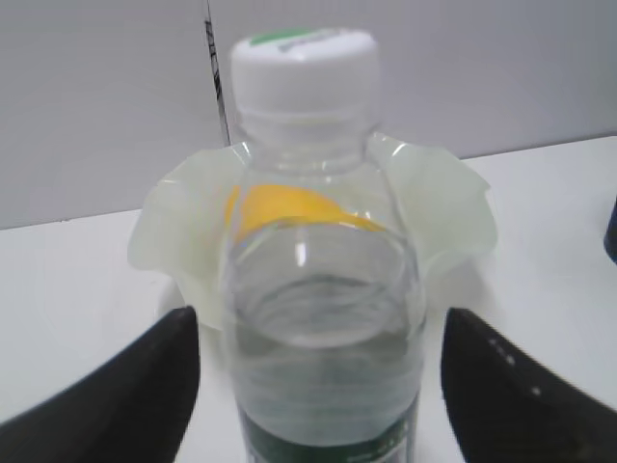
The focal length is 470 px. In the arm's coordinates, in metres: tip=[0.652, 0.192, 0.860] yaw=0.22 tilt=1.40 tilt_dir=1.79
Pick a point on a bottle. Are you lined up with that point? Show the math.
Bottle: pixel (303, 335)
Spot straight below the gripper: (319, 355)
Error right in the picture ≈ -0.004 m
Error up in the picture ≈ -0.003 m
Picture right, in the arm's axes = (cos(yaw), sin(yaw)) = (cos(0.22), sin(0.22)) = (0.976, 0.218)
Picture up, in the arm's axes = (-sin(yaw), cos(yaw)) = (-0.218, 0.976)
Move = error right × picture right + error up × picture up = -0.004 × (0.976, 0.218) + (-0.003) × (-0.218, 0.976) = (-0.003, -0.004) m
Goal = tip + move = (0.652, 0.192) + (-0.003, -0.004) = (0.649, 0.188) m
Length of the move = √((-0.003)² + (-0.004)²) = 0.005 m
Lined up (within 0.02 m)? 0.005 < 0.02, so yes
